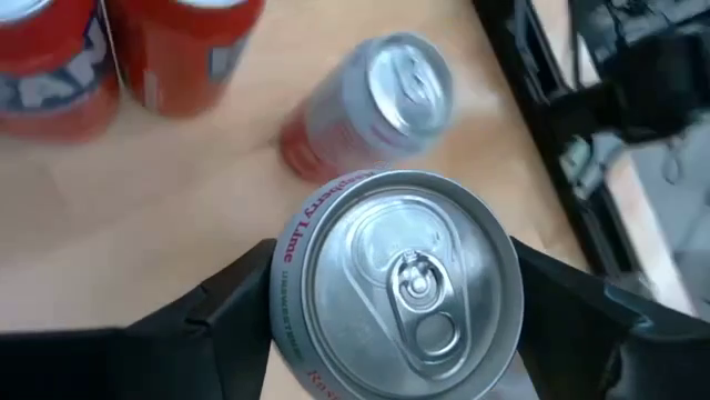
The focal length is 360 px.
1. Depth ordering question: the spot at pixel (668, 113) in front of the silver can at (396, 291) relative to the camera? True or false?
False
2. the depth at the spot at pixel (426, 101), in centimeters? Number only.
17.6
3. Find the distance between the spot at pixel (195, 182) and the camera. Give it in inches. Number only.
9.3
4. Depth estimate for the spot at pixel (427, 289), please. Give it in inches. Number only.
3.3
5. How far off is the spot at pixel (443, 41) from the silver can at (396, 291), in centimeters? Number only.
34.8
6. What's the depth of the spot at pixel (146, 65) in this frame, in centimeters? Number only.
16.3
